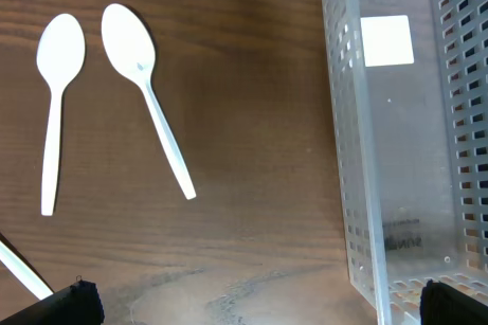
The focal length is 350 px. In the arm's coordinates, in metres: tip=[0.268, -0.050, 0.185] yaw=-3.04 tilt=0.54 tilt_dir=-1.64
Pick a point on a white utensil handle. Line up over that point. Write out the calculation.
White utensil handle: at (167, 142)
Going straight down, the gripper lands at: (232, 236)
Gap right in the picture ~ -0.055 m
Gap up in the picture ~ 0.079 m
Picture right, in the arm's axes = (cos(yaw), sin(yaw)) = (cos(-3.04), sin(-3.04)) = (-0.995, -0.101)
Picture up, in the arm's axes = (-sin(yaw), cos(yaw)) = (0.101, -0.995)
Move = gap right * picture right + gap up * picture up = -0.055 * (-0.995, -0.101) + 0.079 * (0.101, -0.995) = (0.063, -0.073) m
New position = tip + move = (0.268, -0.050) + (0.063, -0.073) = (0.331, -0.123) m
Distance to move = sqrt(0.063**2 + (-0.073)**2) = 0.096 m
Lined up to begin with (within 0.02 m)? 0.096 >= 0.02, so no
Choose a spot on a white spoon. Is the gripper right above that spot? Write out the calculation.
White spoon: at (61, 40)
Going straight down, the gripper lands at: (232, 236)
Gap right in the picture ~ -0.145 m
Gap up in the picture ~ 0.163 m
Picture right, in the arm's axes = (cos(yaw), sin(yaw)) = (cos(-3.04), sin(-3.04)) = (-0.995, -0.101)
Picture up, in the arm's axes = (-sin(yaw), cos(yaw)) = (0.101, -0.995)
Move = gap right * picture right + gap up * picture up = -0.145 * (-0.995, -0.101) + 0.163 * (0.101, -0.995) = (0.161, -0.148) m
New position = tip + move = (0.268, -0.050) + (0.161, -0.148) = (0.429, -0.198) m
Distance to move = sqrt(0.161**2 + (-0.148)**2) = 0.219 m
Lined up (within 0.02 m)? 0.219 >= 0.02, so no
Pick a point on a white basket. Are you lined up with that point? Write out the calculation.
White basket: at (455, 219)
Going straight down, the gripper lands at: (232, 236)
Gap right in the picture ~ 0.202 m
Gap up in the picture ~ 0.016 m
Picture right, in the arm's axes = (cos(yaw), sin(yaw)) = (cos(-3.04), sin(-3.04)) = (-0.995, -0.101)
Picture up, in the arm's axes = (-sin(yaw), cos(yaw)) = (0.101, -0.995)
Move = gap right * picture right + gap up * picture up = 0.202 * (-0.995, -0.101) + 0.016 * (0.101, -0.995) = (-0.199, -0.036) m
New position = tip + move = (0.268, -0.050) + (-0.199, -0.036) = (0.069, -0.086) m
Distance to move = sqrt((-0.199)**2 + (-0.036)**2) = 0.202 m
Lined up (within 0.02 m)? 0.202 >= 0.02, so no
